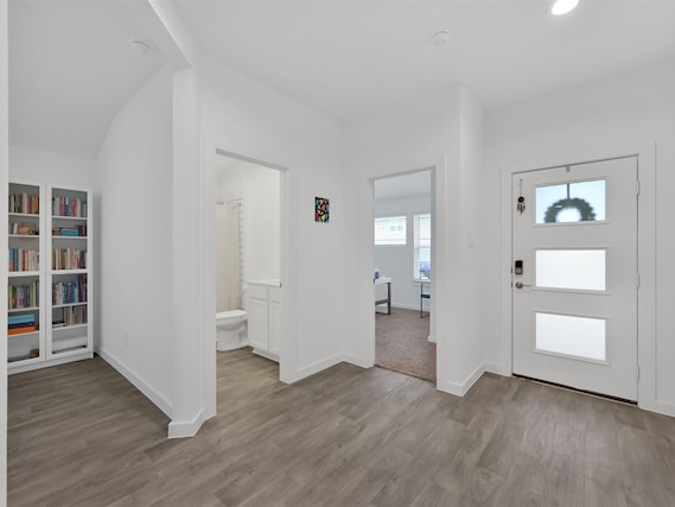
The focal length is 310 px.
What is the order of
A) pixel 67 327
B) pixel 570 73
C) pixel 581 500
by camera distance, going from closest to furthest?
pixel 581 500, pixel 570 73, pixel 67 327

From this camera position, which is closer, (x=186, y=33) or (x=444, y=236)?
(x=186, y=33)

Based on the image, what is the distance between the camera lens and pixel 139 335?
2836mm

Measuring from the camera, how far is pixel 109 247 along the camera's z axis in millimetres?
3473

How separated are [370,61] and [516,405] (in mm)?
2942

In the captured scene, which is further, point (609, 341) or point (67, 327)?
point (67, 327)

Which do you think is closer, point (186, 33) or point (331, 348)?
point (186, 33)

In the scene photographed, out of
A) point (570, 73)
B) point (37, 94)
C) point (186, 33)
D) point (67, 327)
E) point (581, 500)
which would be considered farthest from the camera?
point (67, 327)

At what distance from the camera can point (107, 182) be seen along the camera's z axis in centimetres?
353

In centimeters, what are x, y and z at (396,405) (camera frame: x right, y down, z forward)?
(48, 122, 251)

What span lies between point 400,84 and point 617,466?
306 centimetres

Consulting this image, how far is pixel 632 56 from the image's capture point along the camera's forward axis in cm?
226

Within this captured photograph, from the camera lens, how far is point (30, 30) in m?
2.28

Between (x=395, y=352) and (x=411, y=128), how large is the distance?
2554 mm

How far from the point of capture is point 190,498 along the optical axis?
1.59 m

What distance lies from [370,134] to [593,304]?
2590 millimetres

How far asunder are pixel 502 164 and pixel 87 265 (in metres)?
4.64

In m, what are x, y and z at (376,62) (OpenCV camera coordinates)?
(0.31, -1.48, 2.42)

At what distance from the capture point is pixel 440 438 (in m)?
2.05

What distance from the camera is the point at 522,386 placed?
2.79 m

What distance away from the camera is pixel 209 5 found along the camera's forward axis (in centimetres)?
189

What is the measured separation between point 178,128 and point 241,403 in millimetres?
2106

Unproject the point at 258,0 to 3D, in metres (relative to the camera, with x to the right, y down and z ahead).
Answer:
(-0.46, -1.48, 1.85)
